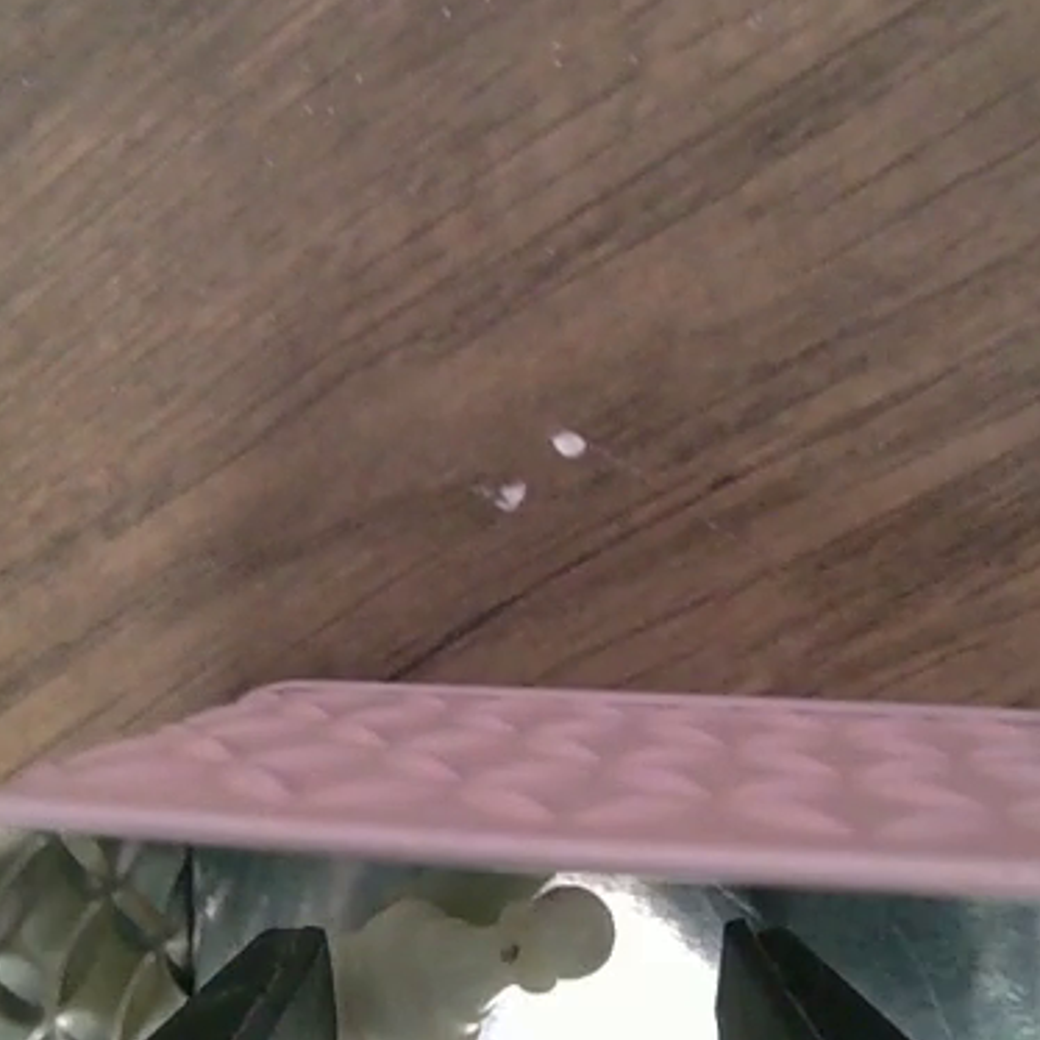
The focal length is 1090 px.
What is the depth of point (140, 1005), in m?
0.109
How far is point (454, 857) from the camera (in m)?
0.062
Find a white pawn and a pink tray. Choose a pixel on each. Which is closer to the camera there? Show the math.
White pawn: pixel (421, 974), depth ≈ 11.1 cm
Pink tray: pixel (977, 802), depth ≈ 6.8 cm
Depths: 6.8 < 11.1
Closer: pink tray
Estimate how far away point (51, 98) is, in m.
0.121
